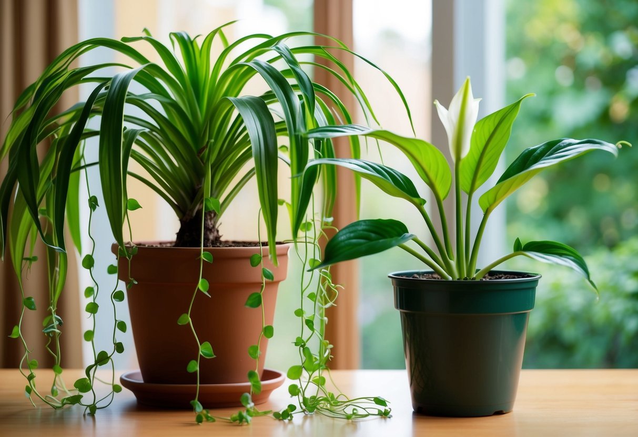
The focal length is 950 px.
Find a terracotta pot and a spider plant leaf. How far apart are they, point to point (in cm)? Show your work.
Terracotta pot: at (206, 312), depth ≈ 106.3 cm
Spider plant leaf: at (114, 152), depth ≈ 93.7 cm
Difference in the image plane ≈ 18.7 cm
Depth difference = 106.3 − 93.7 = 12.6 cm
Total distance = √(difference in the image plane² + depth difference²) = √(18.7² + 12.6²) = 22.5 cm
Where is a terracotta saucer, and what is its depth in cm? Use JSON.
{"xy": [205, 392], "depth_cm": 105.9}
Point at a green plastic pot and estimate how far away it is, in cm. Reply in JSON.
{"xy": [464, 341], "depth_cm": 100.9}
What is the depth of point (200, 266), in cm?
105.2
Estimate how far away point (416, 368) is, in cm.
103.7
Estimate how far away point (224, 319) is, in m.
1.067
